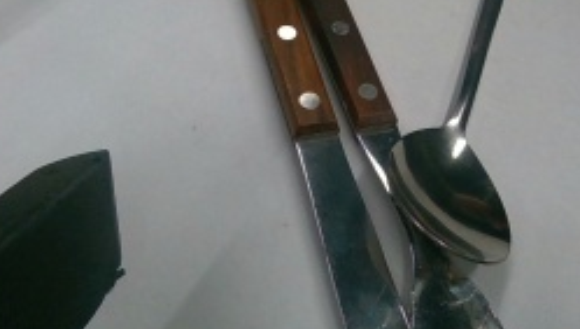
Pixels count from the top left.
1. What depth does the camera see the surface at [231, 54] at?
approximately 16.4 cm
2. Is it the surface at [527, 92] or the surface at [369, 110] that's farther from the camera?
the surface at [527, 92]
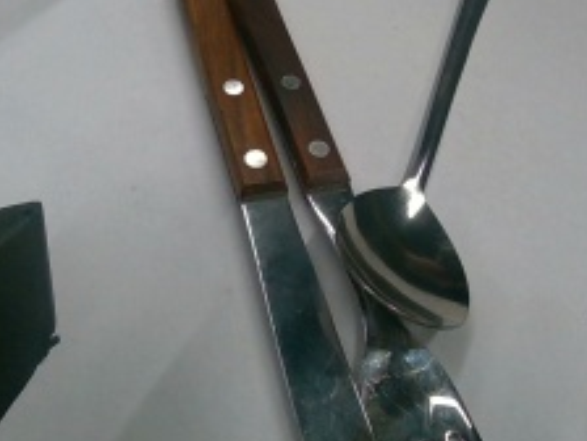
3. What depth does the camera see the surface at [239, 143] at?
approximately 15.3 cm
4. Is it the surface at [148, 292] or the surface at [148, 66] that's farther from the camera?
the surface at [148, 66]
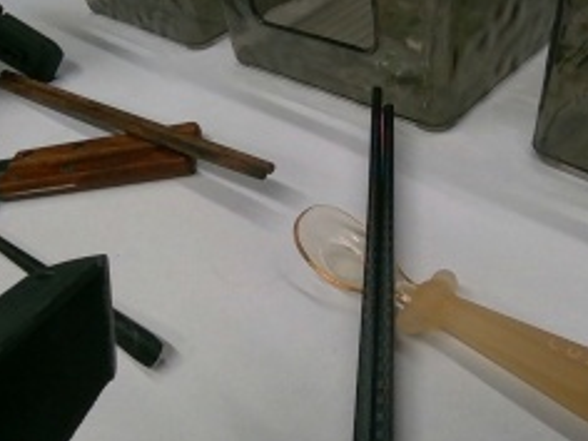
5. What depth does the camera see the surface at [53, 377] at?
approximately 7.0 cm
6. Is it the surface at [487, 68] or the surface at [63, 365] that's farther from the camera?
the surface at [487, 68]
